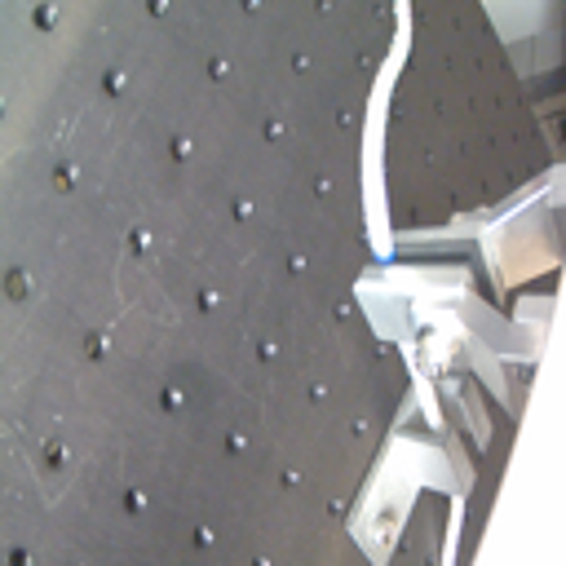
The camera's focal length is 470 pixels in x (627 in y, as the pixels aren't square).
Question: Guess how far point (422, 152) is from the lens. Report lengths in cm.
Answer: 21 centimetres

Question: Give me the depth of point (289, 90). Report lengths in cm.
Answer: 16 centimetres

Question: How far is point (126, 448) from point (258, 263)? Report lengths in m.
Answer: 0.06 metres

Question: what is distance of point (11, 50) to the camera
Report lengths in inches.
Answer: 4 inches

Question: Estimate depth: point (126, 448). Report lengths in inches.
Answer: 5 inches

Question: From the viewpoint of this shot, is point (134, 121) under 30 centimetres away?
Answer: Yes

